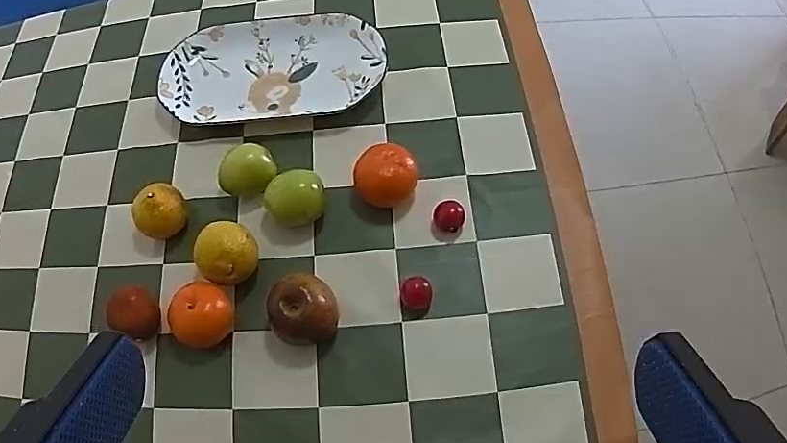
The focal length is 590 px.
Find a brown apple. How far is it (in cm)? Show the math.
Pixel: (299, 305)
Endpoints: (266, 308), (338, 308)
Size in pixels = 338 - 266 = 72 px
Physical size ≈ 6.2 cm
Depth = focal length · physical size / size in pixels = 590 · 6.2 / 72 = 50.8 cm
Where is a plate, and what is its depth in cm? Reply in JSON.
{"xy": [278, 66], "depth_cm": 69.3}
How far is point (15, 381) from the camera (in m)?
0.499
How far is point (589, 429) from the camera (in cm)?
46.5
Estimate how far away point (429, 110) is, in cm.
65.7
